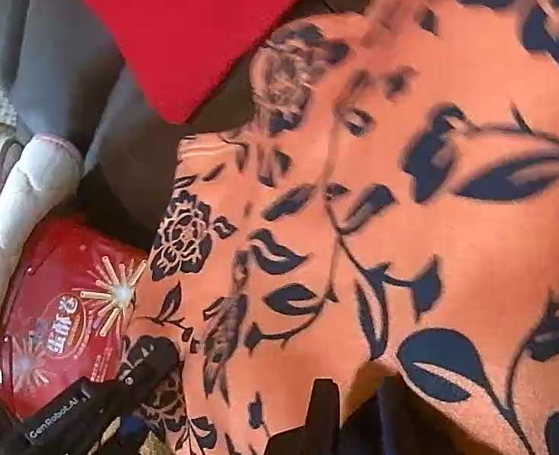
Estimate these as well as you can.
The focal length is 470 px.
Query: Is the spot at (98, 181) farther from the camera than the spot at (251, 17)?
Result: yes
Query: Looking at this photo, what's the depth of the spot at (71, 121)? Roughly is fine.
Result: 723 mm
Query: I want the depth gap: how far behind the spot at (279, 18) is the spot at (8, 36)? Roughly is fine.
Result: 357 mm
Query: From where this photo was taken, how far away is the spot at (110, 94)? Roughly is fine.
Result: 596 mm
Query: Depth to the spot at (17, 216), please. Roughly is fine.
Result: 598 mm
